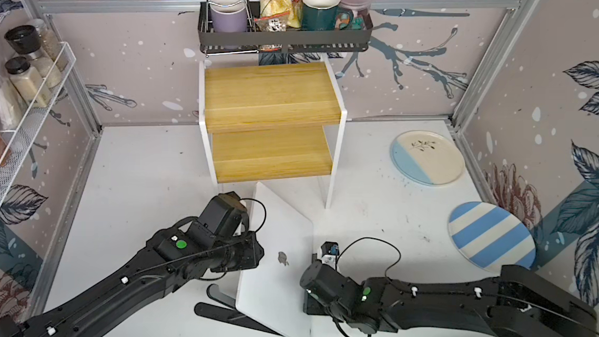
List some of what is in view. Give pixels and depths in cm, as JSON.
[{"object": "purple mug", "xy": [228, 9], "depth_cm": 82.4}, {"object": "tall black lid jar", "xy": [24, 40], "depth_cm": 78.9}, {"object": "black lid spice jar", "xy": [24, 78], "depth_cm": 76.9}, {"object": "green mug", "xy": [321, 10], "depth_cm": 81.9}, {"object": "cream and blue plate", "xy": [426, 157], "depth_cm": 114.3}]
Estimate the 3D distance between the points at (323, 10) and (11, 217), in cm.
83.7
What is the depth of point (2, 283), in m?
0.833
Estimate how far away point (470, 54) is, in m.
1.131
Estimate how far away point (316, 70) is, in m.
0.895
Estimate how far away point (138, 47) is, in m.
1.082
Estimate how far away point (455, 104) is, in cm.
125.2
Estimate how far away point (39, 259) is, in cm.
97.2
